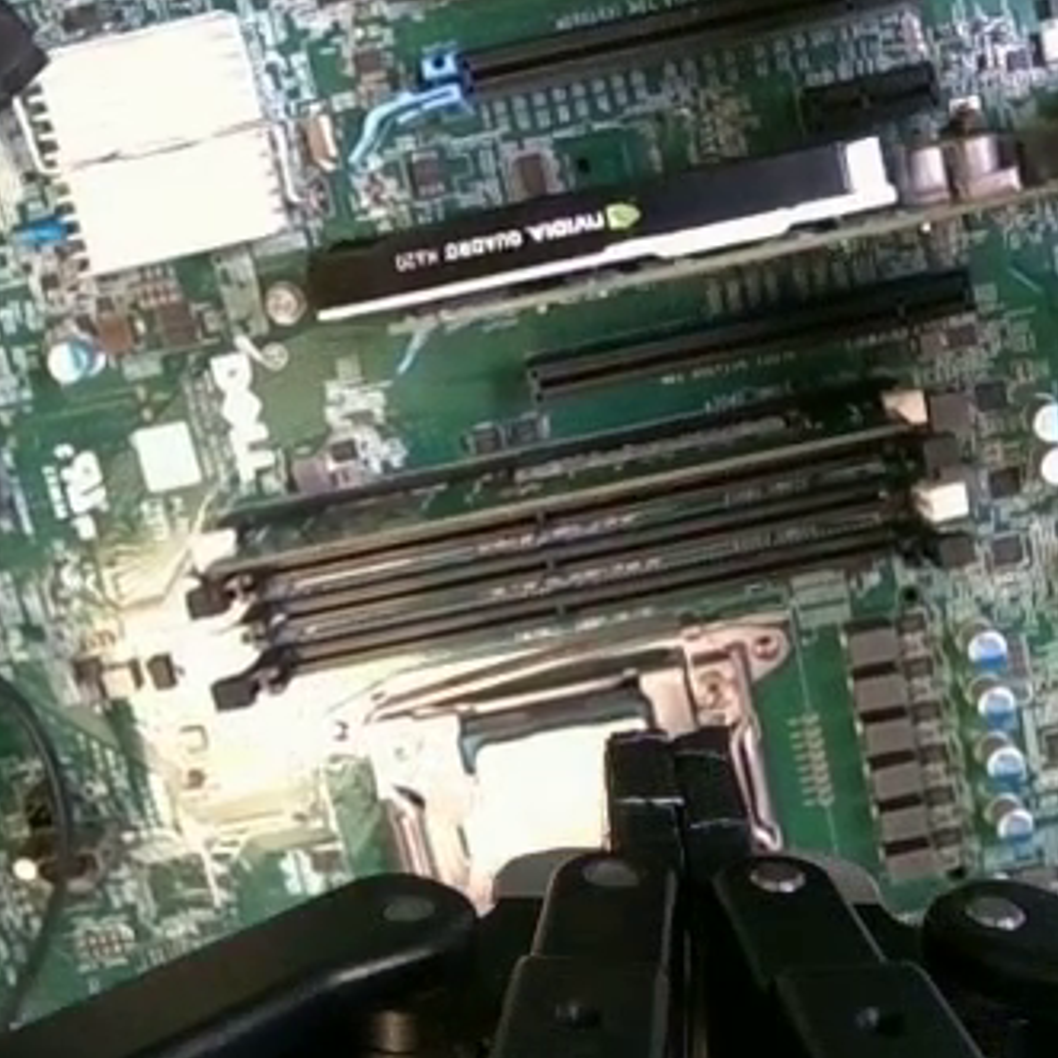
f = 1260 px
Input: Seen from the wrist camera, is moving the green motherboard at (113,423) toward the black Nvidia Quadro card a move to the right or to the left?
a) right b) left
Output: a)
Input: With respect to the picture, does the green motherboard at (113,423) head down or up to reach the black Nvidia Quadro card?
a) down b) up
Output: b)
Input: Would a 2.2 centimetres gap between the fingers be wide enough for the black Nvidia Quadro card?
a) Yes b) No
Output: a)
